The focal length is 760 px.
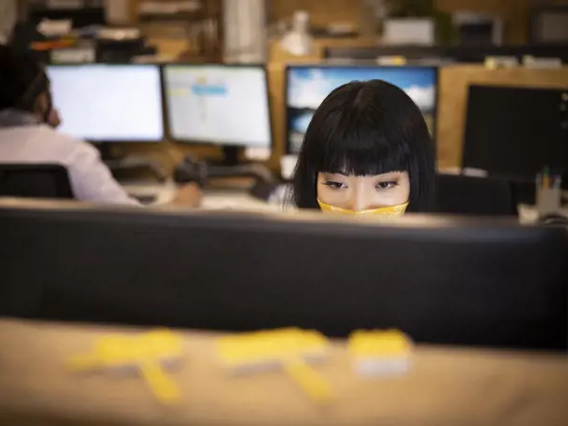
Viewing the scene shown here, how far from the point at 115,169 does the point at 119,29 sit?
290cm

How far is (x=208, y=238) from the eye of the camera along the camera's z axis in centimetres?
83

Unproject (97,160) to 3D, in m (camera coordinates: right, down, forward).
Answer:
(-0.62, -0.17, 2.53)

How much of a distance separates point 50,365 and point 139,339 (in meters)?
0.08

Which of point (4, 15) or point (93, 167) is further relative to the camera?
point (4, 15)

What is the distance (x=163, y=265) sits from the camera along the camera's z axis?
85cm

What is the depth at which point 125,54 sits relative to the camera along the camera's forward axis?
13.4 ft

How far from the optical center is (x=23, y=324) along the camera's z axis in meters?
0.78

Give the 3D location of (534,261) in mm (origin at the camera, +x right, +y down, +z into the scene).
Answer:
(257, 50, 779)

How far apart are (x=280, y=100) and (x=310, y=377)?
99.9 inches

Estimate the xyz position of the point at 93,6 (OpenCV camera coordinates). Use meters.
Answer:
(-1.73, -1.88, 6.88)

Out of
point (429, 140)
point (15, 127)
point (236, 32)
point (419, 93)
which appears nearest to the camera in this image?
point (429, 140)

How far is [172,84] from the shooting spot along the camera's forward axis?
3.17m

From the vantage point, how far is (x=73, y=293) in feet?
2.89

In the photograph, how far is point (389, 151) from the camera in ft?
4.75

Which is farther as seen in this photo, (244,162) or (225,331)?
(244,162)

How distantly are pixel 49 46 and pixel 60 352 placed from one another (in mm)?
3413

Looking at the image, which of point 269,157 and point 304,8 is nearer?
point 269,157

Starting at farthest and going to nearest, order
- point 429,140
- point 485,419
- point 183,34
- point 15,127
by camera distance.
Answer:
point 183,34 > point 15,127 > point 429,140 > point 485,419

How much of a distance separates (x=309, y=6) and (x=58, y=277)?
6.31 meters

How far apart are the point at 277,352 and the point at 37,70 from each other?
2178 mm

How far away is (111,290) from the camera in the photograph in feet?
2.84

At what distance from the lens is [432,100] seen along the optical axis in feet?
9.71
